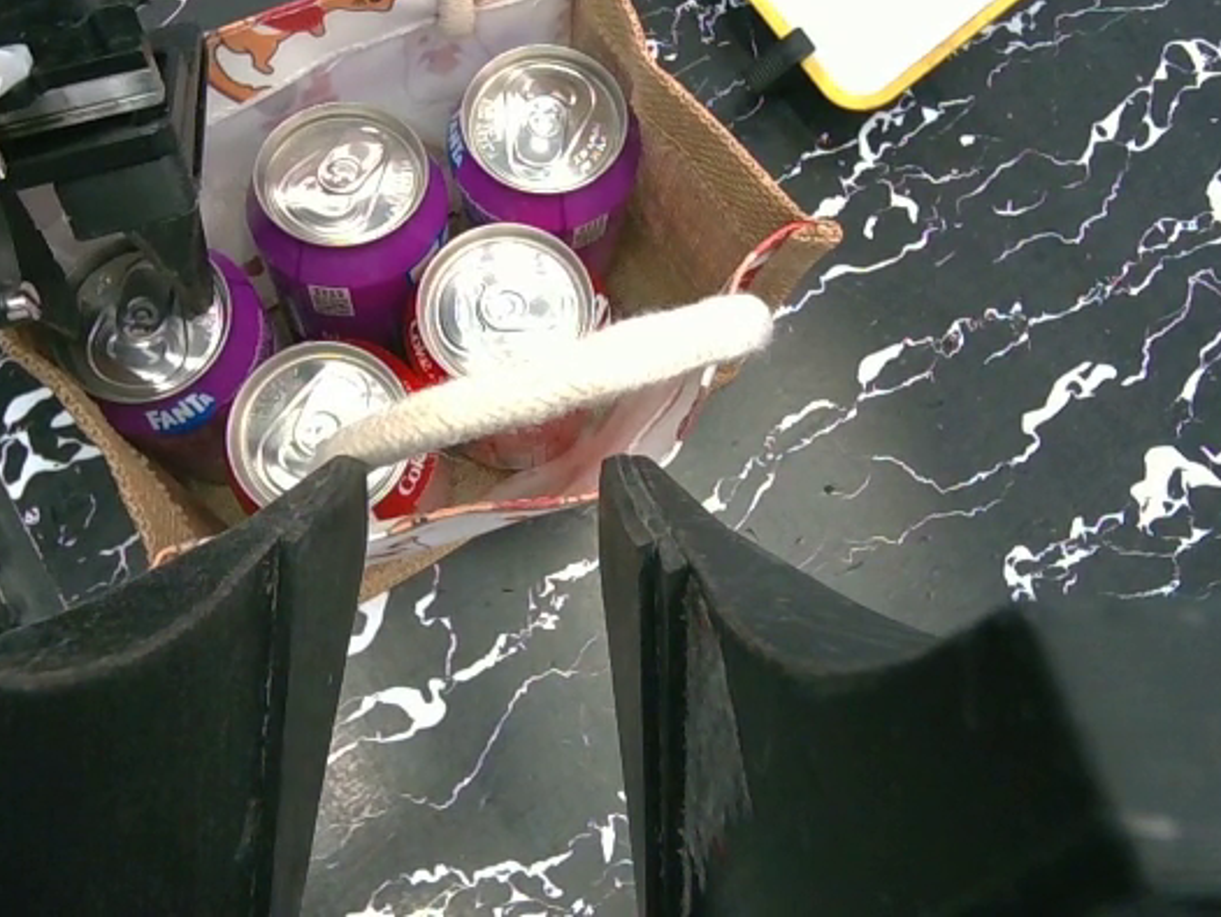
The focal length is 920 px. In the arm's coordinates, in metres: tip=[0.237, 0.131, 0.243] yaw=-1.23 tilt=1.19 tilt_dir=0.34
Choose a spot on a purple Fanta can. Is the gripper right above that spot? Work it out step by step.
Purple Fanta can: pixel (544, 133)
Where the gripper would land: (494, 583)
Gap right in the picture ≈ 0.017 m
Gap up in the picture ≈ 0.131 m
Picture right, in the arm's axes = (cos(yaw), sin(yaw)) = (cos(-1.23), sin(-1.23)) = (0.334, -0.942)
Picture up, in the arm's axes = (-sin(yaw), cos(yaw)) = (0.942, 0.334)
Move = gap right * picture right + gap up * picture up = 0.017 * (0.334, -0.942) + 0.131 * (0.942, 0.334) = (0.129, 0.028) m
New position = tip + move = (0.237, 0.131) + (0.129, 0.028) = (0.366, 0.159) m
Distance to move = sqrt(0.129^2 + 0.028^2) = 0.132 m
Lined up (within 0.02 m)? 0.132 >= 0.02, so no
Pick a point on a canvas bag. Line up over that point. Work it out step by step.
Canvas bag: pixel (395, 40)
Where the gripper would land: (494, 583)
Gap right in the picture ≈ -0.031 m
Gap up in the picture ≈ 0.163 m
Picture right, in the arm's axes = (cos(yaw), sin(yaw)) = (cos(-1.23), sin(-1.23)) = (0.334, -0.942)
Picture up, in the arm's axes = (-sin(yaw), cos(yaw)) = (0.942, 0.334)
Move = gap right * picture right + gap up * picture up = -0.031 * (0.334, -0.942) + 0.163 * (0.942, 0.334) = (0.143, 0.084) m
New position = tip + move = (0.237, 0.131) + (0.143, 0.084) = (0.380, 0.215) m
Distance to move = sqrt(0.143^2 + 0.084^2) = 0.166 m
Lined up to begin with (within 0.02 m)? 0.166 >= 0.02, so no
